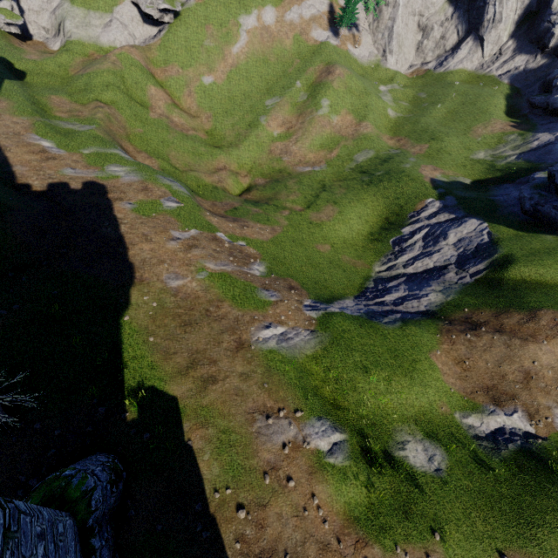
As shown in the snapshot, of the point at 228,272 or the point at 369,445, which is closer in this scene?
the point at 369,445

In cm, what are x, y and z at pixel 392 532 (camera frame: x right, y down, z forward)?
(486, 1082, 1191)

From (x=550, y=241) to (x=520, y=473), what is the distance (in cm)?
2175

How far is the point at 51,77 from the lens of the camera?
3869cm

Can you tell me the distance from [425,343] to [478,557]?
426 inches

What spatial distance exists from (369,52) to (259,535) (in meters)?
76.3

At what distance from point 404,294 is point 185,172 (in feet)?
102

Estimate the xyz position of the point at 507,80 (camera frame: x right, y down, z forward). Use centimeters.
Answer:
(4222, -3659, 5147)

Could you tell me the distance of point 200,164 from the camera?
39.9 meters

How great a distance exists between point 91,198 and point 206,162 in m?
20.6

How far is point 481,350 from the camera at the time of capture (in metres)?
19.6

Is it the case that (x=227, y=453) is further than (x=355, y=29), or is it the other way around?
(x=355, y=29)

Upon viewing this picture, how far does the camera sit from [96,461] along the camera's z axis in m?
10.5

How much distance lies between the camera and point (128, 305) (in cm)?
1764

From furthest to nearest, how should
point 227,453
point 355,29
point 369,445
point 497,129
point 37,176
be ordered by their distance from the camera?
point 355,29, point 497,129, point 37,176, point 369,445, point 227,453

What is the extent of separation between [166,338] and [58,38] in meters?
56.4

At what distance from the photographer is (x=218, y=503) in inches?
448

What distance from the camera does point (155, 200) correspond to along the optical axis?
25719mm

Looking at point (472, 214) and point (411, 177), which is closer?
point (472, 214)

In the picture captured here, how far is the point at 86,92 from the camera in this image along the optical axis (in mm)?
36812

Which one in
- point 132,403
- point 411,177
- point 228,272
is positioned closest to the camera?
point 132,403

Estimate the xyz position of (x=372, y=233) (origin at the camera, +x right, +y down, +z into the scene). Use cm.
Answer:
(1182, -577, 3519)

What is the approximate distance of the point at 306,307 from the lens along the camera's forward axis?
2216 cm
